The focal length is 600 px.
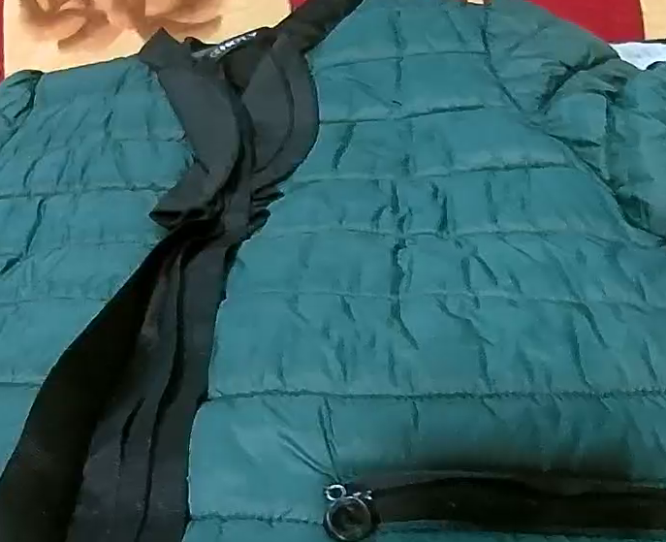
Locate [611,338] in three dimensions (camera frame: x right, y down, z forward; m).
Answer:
(0.098, 0.020, 0.195)

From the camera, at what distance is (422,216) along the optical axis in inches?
10.64

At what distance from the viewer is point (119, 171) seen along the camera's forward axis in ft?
1.085

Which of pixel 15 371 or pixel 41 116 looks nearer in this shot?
pixel 15 371

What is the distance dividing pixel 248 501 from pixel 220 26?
40.4cm

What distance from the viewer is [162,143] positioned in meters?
0.347

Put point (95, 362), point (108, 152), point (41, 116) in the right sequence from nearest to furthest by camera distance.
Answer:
1. point (95, 362)
2. point (108, 152)
3. point (41, 116)

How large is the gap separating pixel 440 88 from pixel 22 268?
0.804 feet

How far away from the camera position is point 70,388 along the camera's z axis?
0.609 feet

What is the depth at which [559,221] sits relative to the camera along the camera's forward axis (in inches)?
10.15

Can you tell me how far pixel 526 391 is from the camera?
0.180m

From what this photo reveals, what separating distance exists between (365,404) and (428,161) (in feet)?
0.539

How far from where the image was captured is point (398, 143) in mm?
321

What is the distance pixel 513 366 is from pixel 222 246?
13.2 centimetres

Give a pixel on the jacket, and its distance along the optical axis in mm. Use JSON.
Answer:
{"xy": [436, 267], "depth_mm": 232}

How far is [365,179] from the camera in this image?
0.997ft

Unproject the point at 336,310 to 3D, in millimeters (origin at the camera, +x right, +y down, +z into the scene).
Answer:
(1, 14, 214)

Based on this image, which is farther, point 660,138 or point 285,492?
point 660,138

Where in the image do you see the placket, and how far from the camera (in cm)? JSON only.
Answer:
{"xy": [145, 402], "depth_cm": 19.1}
